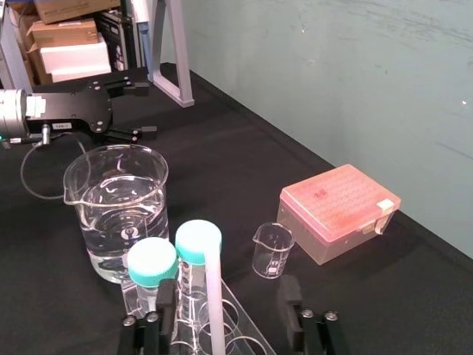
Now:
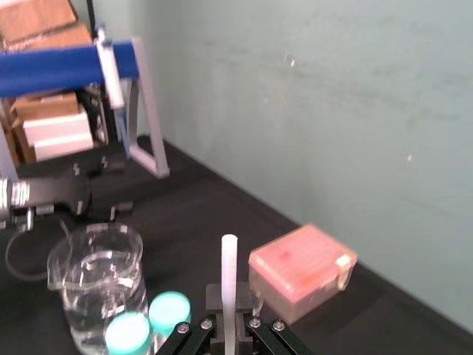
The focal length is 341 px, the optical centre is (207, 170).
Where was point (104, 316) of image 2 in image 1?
[124, 239]
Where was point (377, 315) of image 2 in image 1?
[415, 264]
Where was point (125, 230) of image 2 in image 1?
[148, 152]
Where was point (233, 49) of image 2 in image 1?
out of view
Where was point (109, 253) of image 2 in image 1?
[131, 177]
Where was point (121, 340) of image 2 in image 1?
[144, 265]
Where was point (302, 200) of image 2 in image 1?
[331, 144]
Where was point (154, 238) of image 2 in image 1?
[176, 168]
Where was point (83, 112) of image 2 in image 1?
[102, 41]
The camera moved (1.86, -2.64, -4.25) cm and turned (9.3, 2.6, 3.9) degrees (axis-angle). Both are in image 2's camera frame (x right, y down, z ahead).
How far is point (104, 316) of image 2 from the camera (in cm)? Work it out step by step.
In image 1: (124, 239)
Lens distortion: small
With the camera's turn undone = (124, 239) rotated by (-9.3, -2.6, -3.9) degrees = (110, 307)
Parallax in y = 307 - 316 = -9 px, too small to triangulate
Depth: about 33.8 cm
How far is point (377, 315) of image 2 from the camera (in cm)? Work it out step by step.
In image 1: (415, 264)
Lens distortion: small
With the camera's turn undone = (415, 264) rotated by (-9.3, -2.6, -3.9) degrees = (413, 309)
Parallax in x = 413 - 377 = 36 px
Pixels from centre = 413 - 207 = 206 px
Depth = (focal length * move right - pixels from centre * move ahead) / parallax = (341 * 1.86 - 206 * (-4.25)) / 36 = (634.26 - (-875.5)) / 36 = 1509.76 / 36 = 41.9 cm
